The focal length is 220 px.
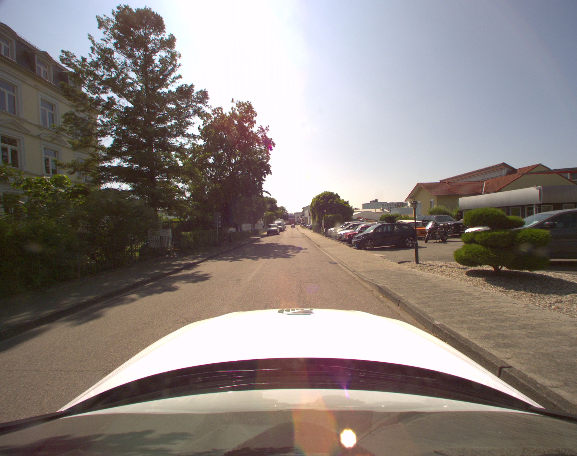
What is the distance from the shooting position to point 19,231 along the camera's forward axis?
17.3 feet

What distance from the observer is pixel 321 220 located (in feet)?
103

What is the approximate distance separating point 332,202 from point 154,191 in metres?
22.8

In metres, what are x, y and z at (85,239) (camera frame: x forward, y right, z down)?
(7.55, -7.23, 0.43)

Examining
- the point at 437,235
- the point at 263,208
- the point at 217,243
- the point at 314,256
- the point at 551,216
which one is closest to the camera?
the point at 551,216

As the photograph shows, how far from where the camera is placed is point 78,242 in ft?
22.1

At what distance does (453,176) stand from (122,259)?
46771 millimetres

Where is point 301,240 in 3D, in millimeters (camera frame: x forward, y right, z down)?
(23523, 968, 1466)

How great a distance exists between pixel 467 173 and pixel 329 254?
120 feet

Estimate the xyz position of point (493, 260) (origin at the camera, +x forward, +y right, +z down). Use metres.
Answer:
(4.72, 4.39, 0.73)

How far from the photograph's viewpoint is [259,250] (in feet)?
48.0

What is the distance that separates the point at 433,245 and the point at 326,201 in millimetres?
18494

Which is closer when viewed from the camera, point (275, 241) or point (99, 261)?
point (99, 261)

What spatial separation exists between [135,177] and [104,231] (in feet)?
21.1

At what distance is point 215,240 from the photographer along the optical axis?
17.9 m

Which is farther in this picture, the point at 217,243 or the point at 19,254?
the point at 217,243

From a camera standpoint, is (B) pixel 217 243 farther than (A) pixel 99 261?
Yes

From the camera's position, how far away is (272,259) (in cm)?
1025

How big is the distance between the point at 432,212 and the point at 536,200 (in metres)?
9.16

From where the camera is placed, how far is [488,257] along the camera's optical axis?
15.6ft

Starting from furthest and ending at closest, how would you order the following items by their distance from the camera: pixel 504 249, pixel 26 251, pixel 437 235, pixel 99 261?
pixel 437 235 > pixel 99 261 > pixel 26 251 > pixel 504 249

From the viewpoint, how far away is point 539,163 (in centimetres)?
2625

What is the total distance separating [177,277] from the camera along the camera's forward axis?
7.29m
